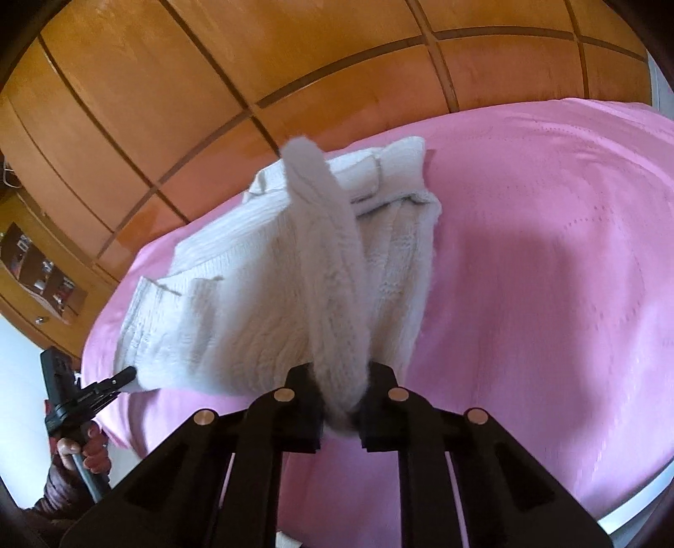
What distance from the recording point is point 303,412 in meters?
0.074

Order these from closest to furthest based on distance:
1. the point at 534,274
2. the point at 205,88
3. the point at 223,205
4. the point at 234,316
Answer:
the point at 534,274 < the point at 234,316 < the point at 205,88 < the point at 223,205

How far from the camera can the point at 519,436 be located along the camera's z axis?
0.094 meters

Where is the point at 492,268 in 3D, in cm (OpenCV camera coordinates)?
(11.4, -0.6, 16.3)

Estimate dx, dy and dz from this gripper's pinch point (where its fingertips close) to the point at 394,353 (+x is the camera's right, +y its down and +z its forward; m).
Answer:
(0.033, 0.008, 0.013)

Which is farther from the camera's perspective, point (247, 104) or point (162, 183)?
point (162, 183)

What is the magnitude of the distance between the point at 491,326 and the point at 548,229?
0.101m

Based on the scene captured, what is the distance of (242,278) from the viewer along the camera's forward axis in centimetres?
26.4

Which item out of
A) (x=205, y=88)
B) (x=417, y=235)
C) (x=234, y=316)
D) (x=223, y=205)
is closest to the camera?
(x=417, y=235)

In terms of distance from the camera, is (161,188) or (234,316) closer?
(234,316)

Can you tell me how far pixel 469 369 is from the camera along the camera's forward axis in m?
0.133

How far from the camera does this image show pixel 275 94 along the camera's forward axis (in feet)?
1.319

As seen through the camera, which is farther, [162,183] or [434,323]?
[162,183]

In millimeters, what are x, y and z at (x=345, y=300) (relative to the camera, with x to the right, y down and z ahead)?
(4, 9, 95)

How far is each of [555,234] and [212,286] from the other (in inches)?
13.83

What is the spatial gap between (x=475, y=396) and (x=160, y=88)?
710 mm

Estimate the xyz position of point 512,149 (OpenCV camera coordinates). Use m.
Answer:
(0.210, -0.152, 0.226)

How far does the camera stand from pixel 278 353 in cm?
18.2

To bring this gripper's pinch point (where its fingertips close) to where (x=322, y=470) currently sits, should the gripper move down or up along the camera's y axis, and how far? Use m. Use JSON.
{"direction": "down", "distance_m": 0.090}

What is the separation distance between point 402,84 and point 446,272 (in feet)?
1.312

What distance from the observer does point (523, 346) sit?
123 mm

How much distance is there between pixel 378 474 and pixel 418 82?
54.7 cm

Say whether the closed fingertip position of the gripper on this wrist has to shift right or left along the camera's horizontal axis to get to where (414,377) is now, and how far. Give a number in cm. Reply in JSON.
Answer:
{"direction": "right", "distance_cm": 4.8}

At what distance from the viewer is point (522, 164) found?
20.4 centimetres

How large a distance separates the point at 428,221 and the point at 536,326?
0.117 meters

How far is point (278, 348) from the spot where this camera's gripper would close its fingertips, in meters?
0.072

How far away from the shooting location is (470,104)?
368 millimetres
